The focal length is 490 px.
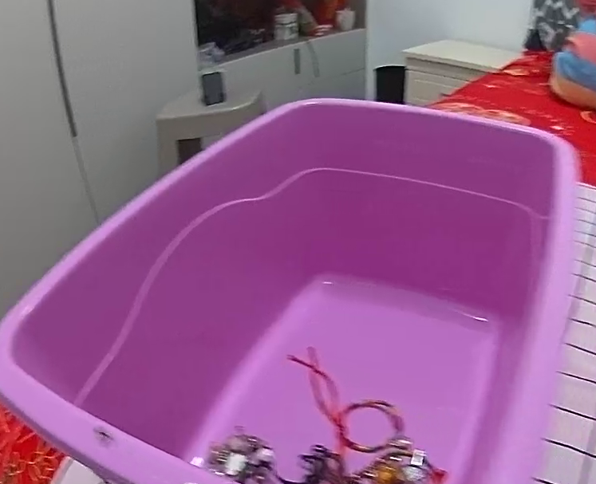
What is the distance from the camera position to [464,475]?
0.305 m

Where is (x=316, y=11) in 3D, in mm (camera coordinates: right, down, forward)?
(31, -1177, 2299)

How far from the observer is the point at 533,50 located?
168.0 centimetres

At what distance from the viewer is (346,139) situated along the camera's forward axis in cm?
44.4

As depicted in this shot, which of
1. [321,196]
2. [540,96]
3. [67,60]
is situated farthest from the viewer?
[67,60]

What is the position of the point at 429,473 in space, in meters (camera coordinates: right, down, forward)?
(0.091, 0.164, 0.311)

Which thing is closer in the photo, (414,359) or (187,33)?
(414,359)

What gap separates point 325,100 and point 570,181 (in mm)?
235

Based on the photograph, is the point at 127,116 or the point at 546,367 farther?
the point at 127,116

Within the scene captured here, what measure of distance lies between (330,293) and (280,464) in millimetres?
200

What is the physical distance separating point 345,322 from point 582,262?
0.977 ft

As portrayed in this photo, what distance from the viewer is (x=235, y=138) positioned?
37.6cm

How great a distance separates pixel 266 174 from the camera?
41.7 centimetres

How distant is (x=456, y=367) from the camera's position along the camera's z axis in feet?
1.293

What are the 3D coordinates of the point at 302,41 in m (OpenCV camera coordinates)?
(-0.020, -0.891, 2.043)

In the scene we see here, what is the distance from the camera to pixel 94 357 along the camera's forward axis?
270 mm

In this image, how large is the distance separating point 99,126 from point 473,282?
135.1cm

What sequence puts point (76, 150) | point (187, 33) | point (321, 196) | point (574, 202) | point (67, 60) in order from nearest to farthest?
point (574, 202), point (321, 196), point (67, 60), point (76, 150), point (187, 33)

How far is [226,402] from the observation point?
38.8cm

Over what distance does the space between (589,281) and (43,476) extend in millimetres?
591

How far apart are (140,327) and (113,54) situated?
4.449ft

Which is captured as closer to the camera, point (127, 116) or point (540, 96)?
point (540, 96)

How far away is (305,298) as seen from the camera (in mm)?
490
